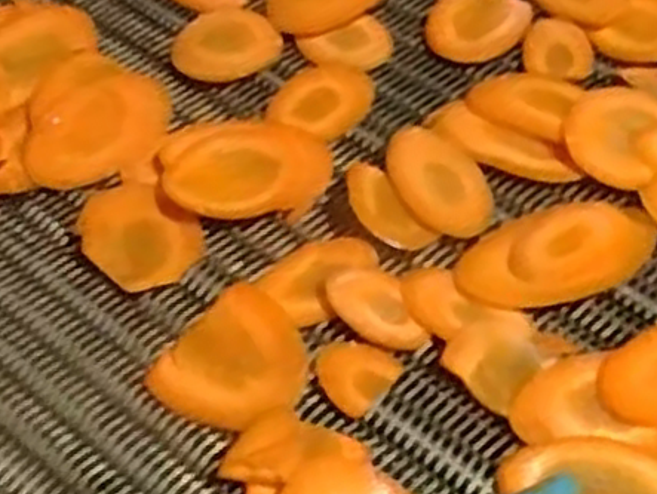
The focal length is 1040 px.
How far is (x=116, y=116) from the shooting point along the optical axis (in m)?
0.53

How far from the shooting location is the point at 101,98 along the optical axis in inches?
20.89

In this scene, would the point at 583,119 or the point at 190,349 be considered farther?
the point at 583,119

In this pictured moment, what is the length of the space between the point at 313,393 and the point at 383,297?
53mm

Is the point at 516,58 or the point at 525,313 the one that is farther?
the point at 516,58

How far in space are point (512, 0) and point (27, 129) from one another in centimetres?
26.8

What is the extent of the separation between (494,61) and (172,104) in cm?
16.8

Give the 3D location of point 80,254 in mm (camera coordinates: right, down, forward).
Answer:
(-115, 4, 481)

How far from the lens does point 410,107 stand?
1.743 ft

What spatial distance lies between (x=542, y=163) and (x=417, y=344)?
11.7 centimetres

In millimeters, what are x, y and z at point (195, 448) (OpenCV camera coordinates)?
(-55, 83, 421)

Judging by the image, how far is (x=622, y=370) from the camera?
0.42 meters

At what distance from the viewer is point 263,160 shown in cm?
50.1

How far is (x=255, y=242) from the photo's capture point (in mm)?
482

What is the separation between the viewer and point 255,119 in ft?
1.70

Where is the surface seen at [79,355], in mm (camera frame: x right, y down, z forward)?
(-110, 48, 455)

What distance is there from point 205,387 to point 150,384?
0.02 meters

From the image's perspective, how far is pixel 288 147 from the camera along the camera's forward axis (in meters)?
0.51

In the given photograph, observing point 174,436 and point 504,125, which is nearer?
point 174,436

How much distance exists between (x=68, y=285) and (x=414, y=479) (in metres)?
0.18

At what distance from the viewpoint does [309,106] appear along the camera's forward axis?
20.51 inches
